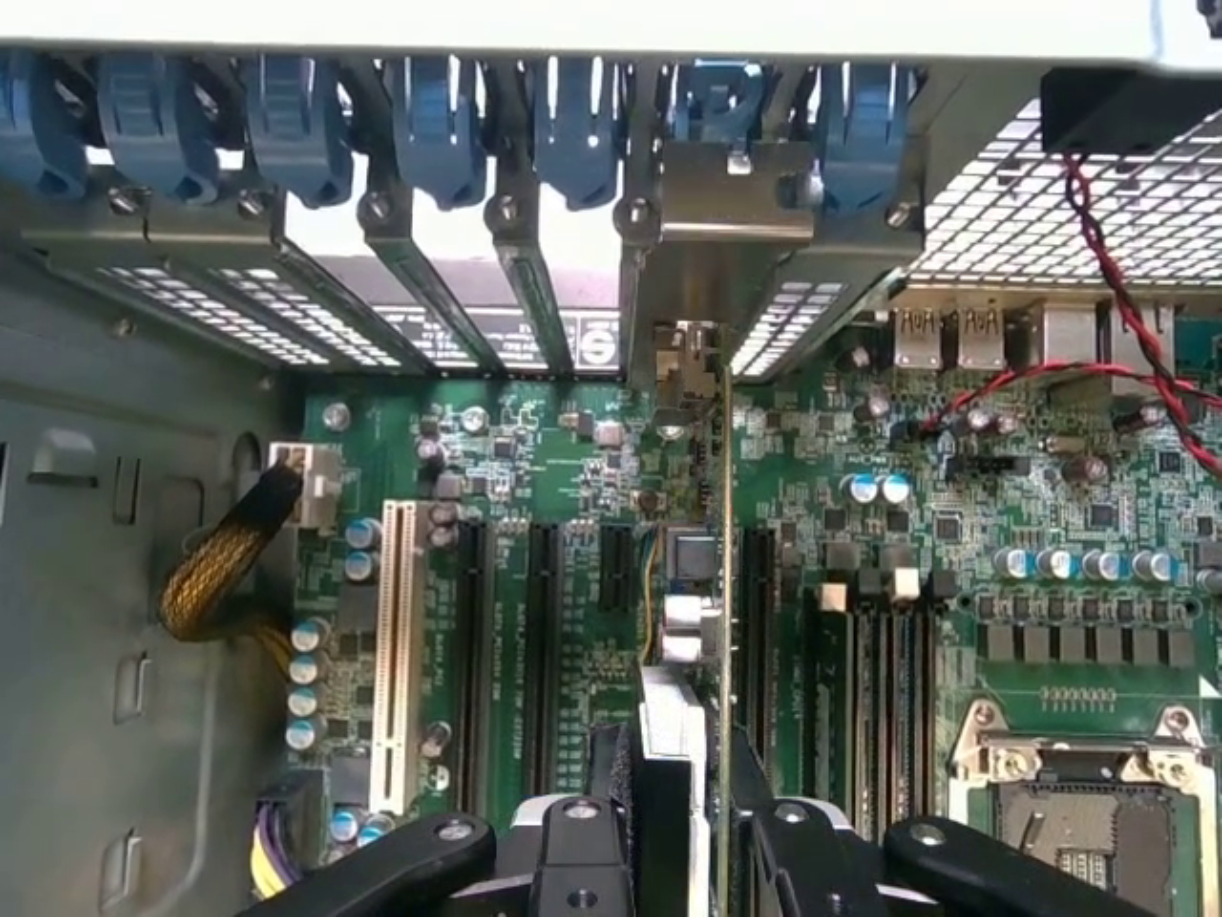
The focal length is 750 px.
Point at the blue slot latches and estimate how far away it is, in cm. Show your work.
Position in the image: (442, 134)
Opposite edges: (395, 137), (477, 128)
Size in pixels = √((477 − 395)² + (137 − 128)²) = 82 px
Real size ≈ 1.1 cm
Distance = focal length × real size / size in pixels = 750 × 1.1 / 82 = 10.1 cm
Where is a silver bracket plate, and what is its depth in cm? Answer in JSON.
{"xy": [711, 213], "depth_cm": 11.5}
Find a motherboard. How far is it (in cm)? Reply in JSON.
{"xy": [556, 461], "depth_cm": 22.6}
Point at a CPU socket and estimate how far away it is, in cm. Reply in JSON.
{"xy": [1079, 812], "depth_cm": 21.3}
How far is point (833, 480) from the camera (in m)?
0.225
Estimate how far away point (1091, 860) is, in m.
0.213
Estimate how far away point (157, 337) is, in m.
0.167
